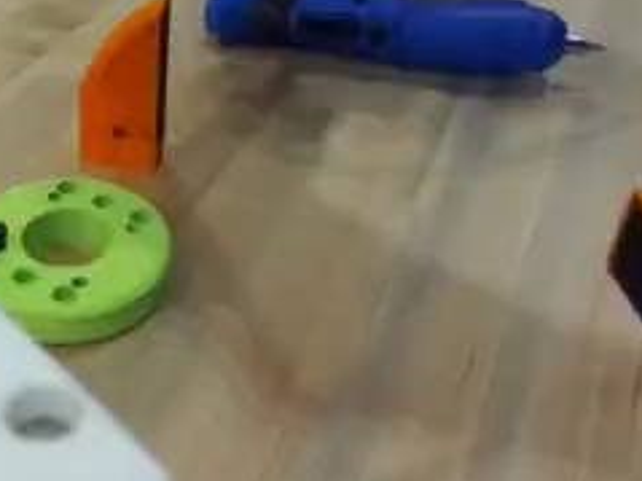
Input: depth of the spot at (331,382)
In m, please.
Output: Looks like 0.391 m.
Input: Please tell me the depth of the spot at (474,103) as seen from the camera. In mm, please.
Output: 566 mm, roughly.
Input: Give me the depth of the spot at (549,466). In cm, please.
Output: Somewhere near 37.8 cm.
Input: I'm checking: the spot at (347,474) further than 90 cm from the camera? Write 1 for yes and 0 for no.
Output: 0
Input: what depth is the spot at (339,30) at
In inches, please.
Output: About 22.1 in from the camera.
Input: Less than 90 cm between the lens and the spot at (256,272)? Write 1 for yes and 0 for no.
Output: 1
